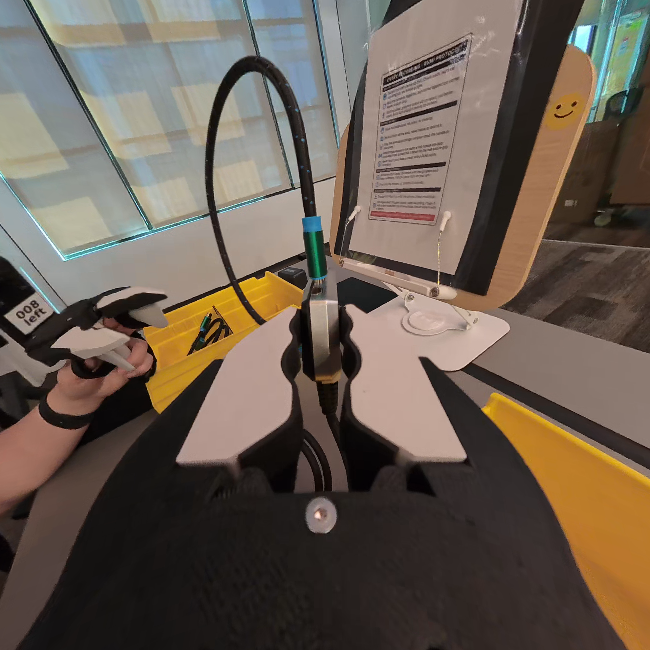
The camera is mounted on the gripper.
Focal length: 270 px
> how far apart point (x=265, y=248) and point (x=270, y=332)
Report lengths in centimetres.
about 321 centimeters
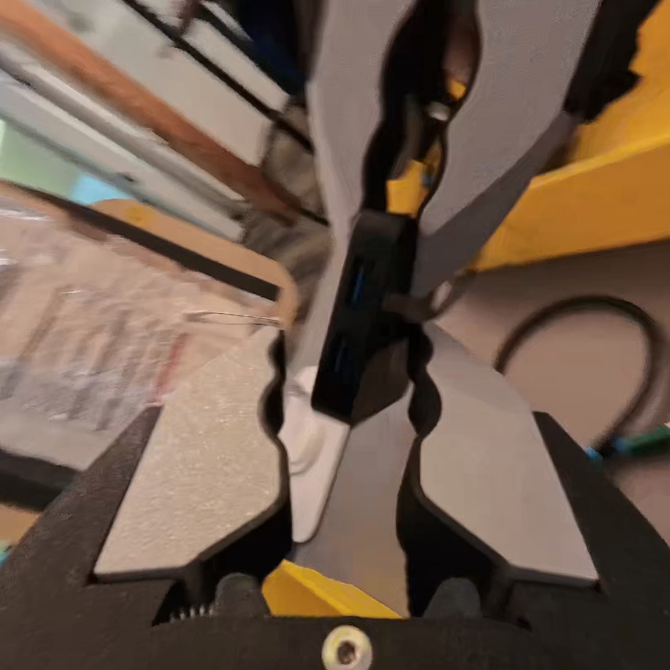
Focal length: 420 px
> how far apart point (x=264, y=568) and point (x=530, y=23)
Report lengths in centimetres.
about 13 centimeters
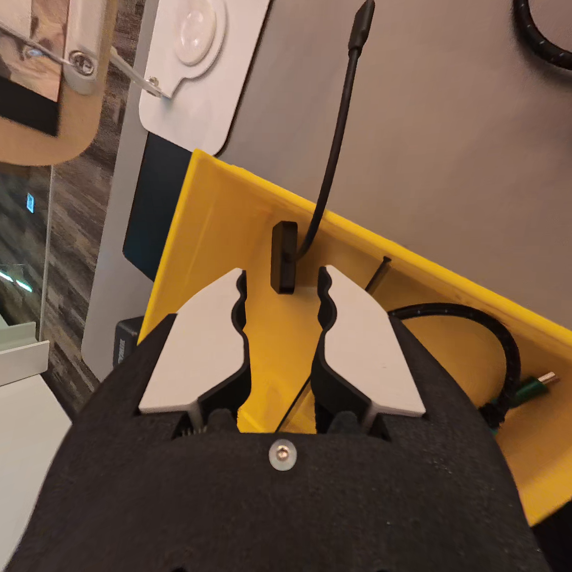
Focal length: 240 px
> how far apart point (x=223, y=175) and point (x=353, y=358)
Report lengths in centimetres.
about 17 centimeters
